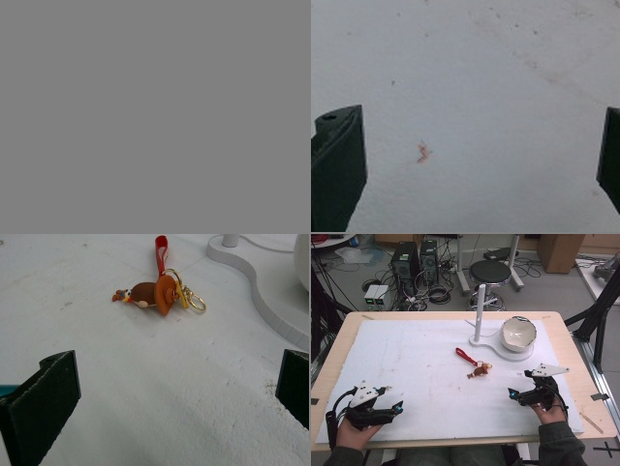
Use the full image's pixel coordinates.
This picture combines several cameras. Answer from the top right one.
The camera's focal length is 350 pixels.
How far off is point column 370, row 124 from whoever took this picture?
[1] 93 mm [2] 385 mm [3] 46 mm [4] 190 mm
4
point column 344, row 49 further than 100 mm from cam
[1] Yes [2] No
1
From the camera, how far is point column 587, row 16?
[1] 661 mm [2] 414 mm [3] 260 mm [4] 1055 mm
3
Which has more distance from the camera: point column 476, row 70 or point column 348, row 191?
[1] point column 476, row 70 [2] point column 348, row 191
1
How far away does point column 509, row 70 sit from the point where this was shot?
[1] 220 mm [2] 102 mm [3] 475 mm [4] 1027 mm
1
